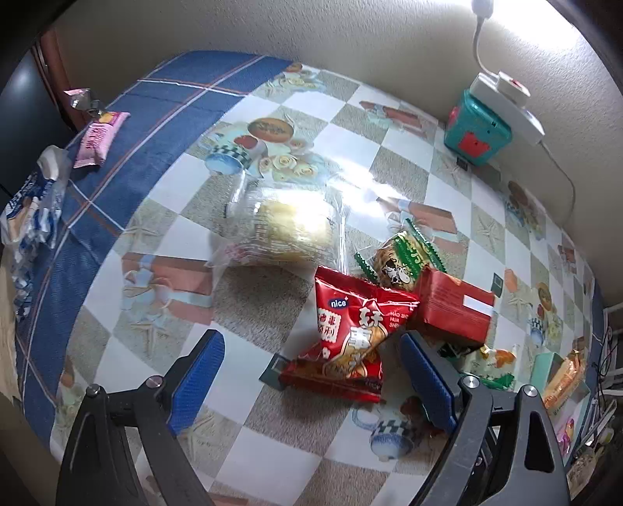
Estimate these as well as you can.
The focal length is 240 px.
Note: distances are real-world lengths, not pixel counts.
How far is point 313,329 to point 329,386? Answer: About 4.3 centimetres.
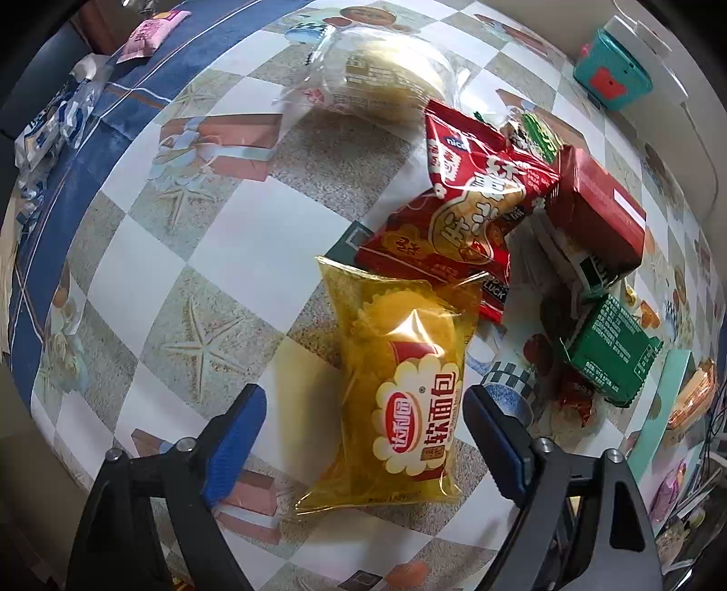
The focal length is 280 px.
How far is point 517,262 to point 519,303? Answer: About 2.2 centimetres.
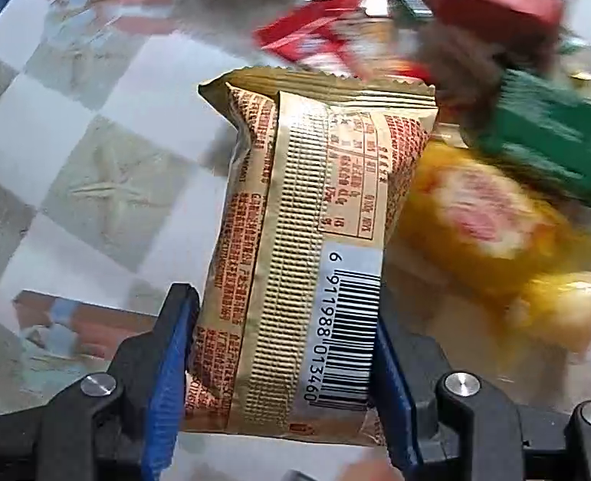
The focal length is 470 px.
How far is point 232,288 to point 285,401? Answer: About 2.6 centimetres.
